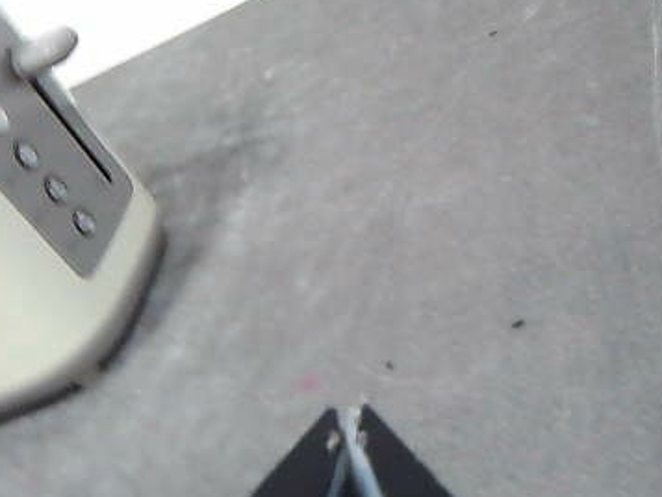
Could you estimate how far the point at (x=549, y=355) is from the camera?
287 mm
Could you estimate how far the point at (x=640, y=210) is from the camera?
318 mm
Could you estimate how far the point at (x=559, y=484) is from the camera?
247 mm
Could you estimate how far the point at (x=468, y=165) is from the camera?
400 mm
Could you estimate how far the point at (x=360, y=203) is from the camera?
422 mm
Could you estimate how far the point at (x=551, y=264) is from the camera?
320 mm
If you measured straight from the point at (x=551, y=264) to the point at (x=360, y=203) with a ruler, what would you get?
127 mm
